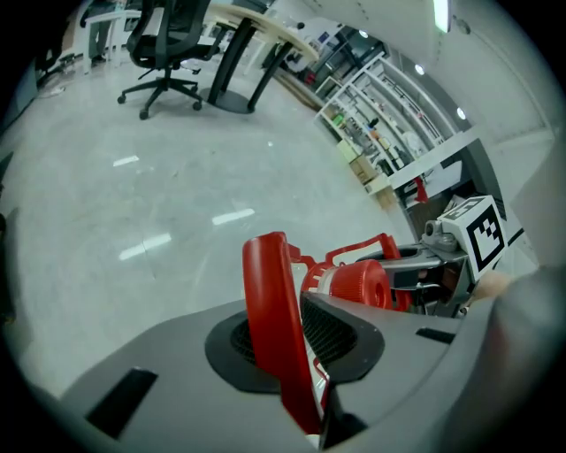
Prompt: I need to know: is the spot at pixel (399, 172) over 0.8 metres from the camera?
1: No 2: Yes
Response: 2: Yes

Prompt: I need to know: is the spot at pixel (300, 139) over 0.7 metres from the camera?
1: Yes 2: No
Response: 1: Yes

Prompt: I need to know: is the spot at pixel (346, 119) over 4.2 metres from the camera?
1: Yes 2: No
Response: 2: No

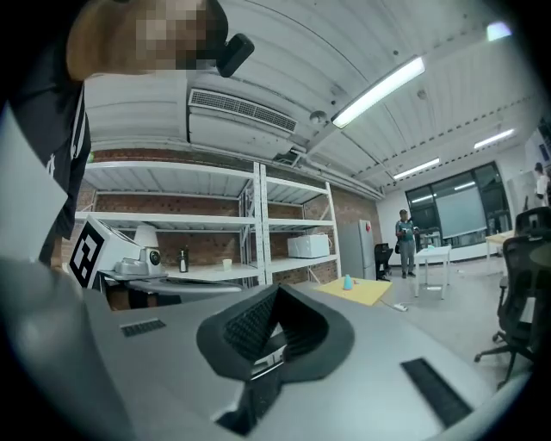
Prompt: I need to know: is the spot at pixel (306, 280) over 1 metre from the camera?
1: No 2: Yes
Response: 2: Yes

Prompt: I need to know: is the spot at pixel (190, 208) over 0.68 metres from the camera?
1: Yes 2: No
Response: 1: Yes

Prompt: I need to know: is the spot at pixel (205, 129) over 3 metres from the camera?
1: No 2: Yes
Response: 1: No

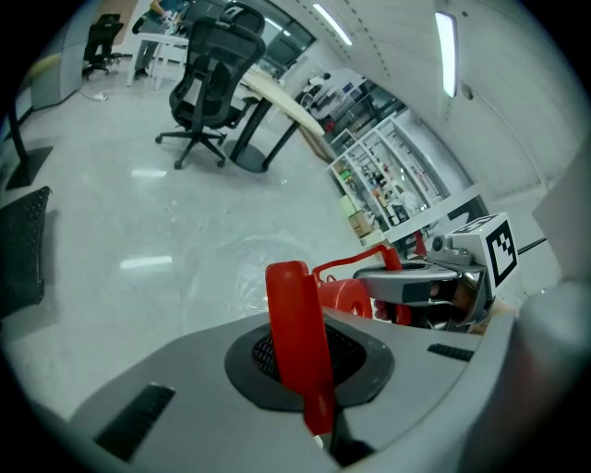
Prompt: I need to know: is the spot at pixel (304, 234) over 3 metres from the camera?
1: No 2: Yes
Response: 1: No

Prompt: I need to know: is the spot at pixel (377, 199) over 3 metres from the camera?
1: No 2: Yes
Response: 1: No

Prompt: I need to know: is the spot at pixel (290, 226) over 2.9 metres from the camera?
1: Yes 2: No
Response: 2: No

